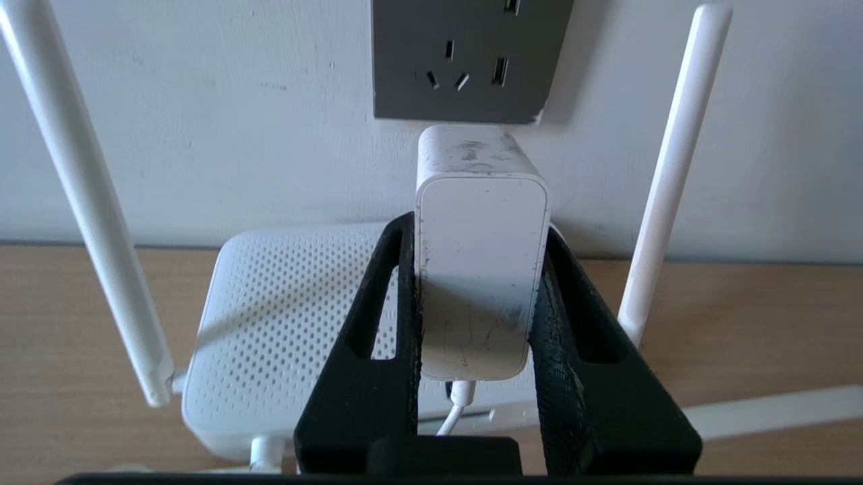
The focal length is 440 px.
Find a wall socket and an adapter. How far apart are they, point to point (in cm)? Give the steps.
Wall socket: pixel (465, 61), depth ≈ 20.8 cm
Adapter: pixel (481, 263), depth ≈ 10.0 cm
Difference in the image plane ≈ 9.4 cm
Depth difference = 20.8 - 10.0 = 10.8 cm
Total distance = √(difference in the image plane² + depth difference²) = √(9.4² + 10.8²) = 14.3 cm
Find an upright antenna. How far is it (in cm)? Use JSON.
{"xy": [667, 169], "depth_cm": 18.7}
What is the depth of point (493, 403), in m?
0.21
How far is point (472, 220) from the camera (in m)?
0.10
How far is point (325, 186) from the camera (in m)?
0.26
